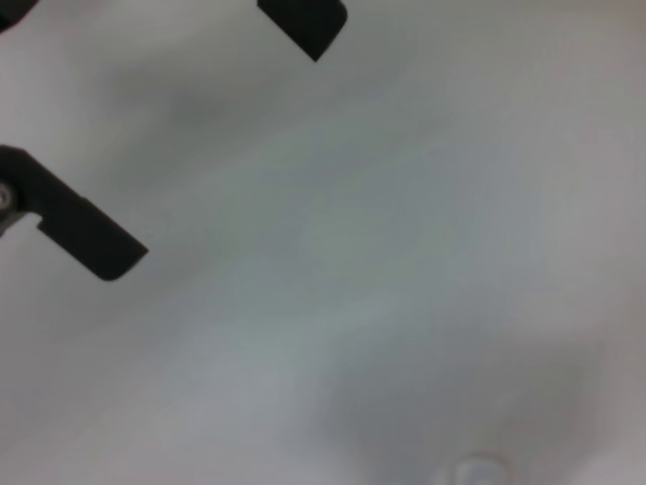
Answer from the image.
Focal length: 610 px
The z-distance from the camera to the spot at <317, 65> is 0.230 metres.
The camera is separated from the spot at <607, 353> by 0.201 metres.
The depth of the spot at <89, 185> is 0.229 metres.
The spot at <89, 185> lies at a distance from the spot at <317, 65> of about 0.096 metres.
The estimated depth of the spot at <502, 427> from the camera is 0.199 metres.
